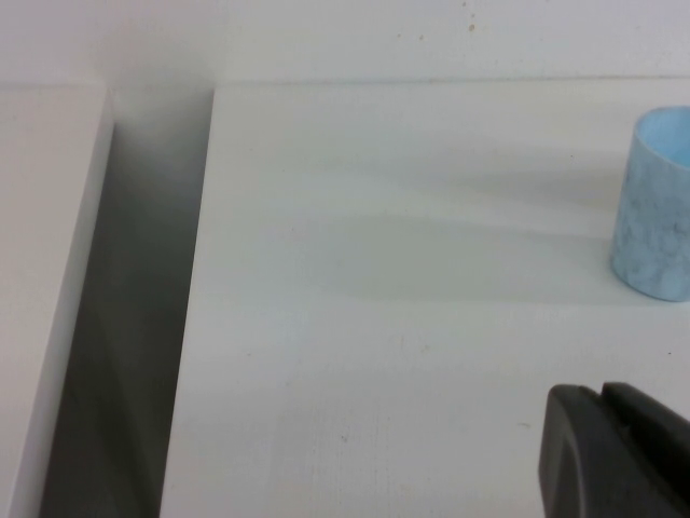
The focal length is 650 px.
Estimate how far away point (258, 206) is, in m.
0.446
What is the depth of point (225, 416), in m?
0.312
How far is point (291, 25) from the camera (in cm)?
56.2
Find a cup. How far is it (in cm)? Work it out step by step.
Location: (650, 258)
Endpoints: (650, 111), (650, 295)
Size in the image = 295 - 111 = 184 px
Physical size ≈ 10.2 cm
Distance from the camera = focal length × physical size / size in the image = 650 × 10.2 / 184 = 36.0 cm
